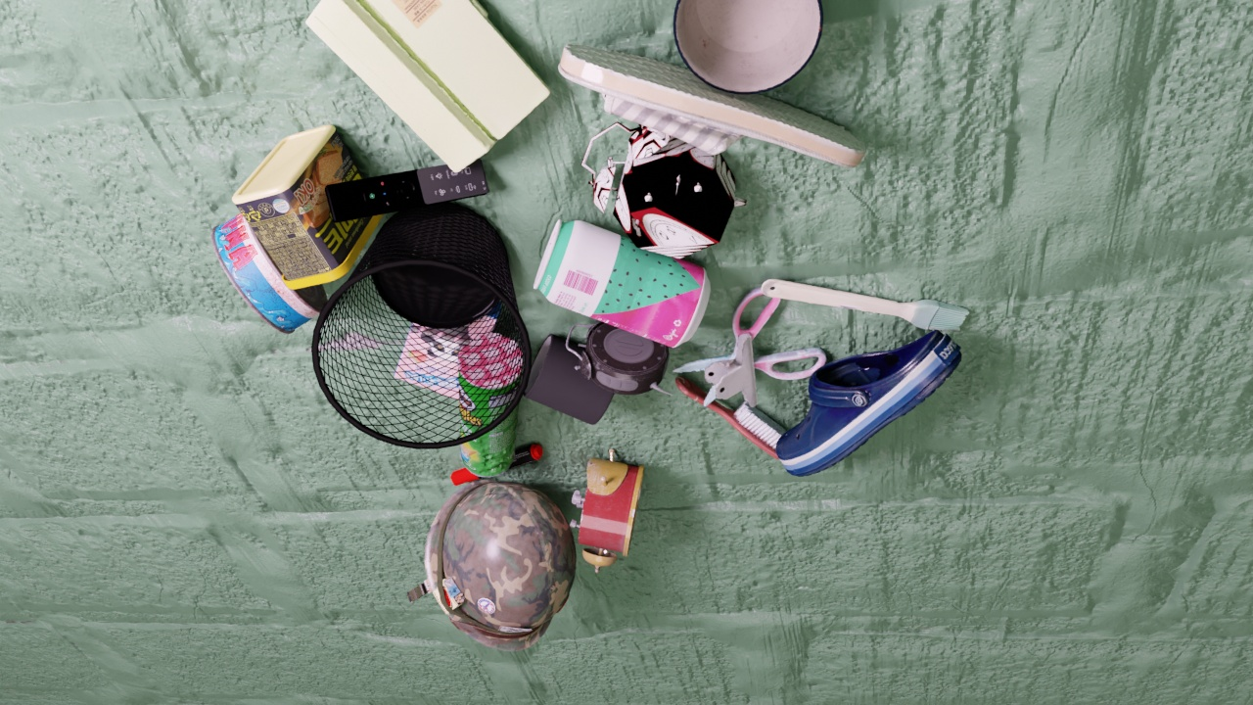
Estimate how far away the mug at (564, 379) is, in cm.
104.3
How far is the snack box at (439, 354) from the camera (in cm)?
104.1
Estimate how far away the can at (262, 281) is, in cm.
92.6
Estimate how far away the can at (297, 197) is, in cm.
86.6
